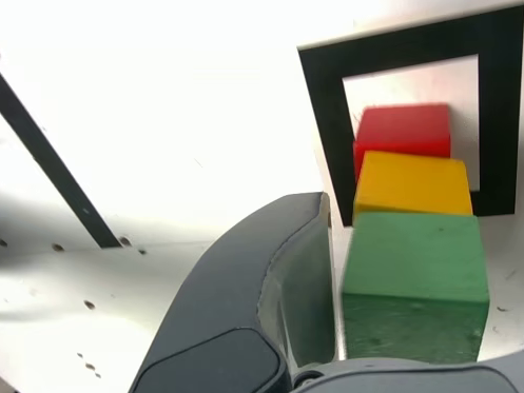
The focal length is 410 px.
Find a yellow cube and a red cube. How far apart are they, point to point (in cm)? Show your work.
Yellow cube: pixel (396, 181), depth ≈ 15.3 cm
Red cube: pixel (415, 129), depth ≈ 17.6 cm
Offset in the image plane ≈ 2.9 cm
Depth offset = 17.6 - 15.3 = 2.3 cm
Total distance = sqrt(offset in the image plane^2 + depth offset^2) = sqrt(2.9^2 + 2.3^2) = 3.7 cm
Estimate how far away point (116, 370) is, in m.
0.43
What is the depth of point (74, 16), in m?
0.20
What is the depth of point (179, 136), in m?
0.23
